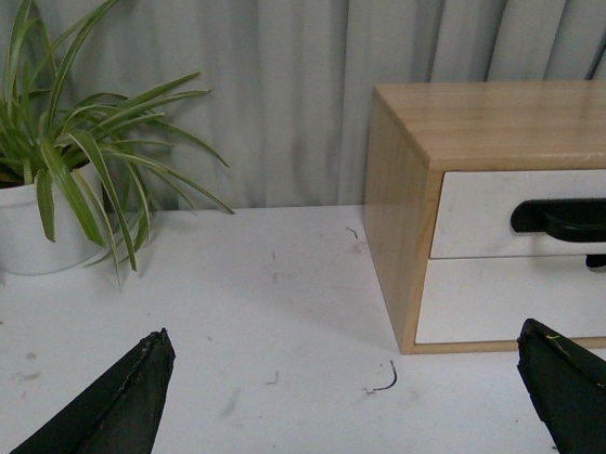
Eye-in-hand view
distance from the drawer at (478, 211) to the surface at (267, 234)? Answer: 34.3 cm or so.
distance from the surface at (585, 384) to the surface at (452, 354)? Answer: 37.1 cm or so.
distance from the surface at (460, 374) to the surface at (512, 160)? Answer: 20.4 cm or so.
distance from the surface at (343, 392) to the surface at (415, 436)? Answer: 7.1 cm or so.
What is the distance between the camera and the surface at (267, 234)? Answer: Somewhere near 62.6 cm.
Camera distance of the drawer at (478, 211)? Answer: Close to 34.2 cm.
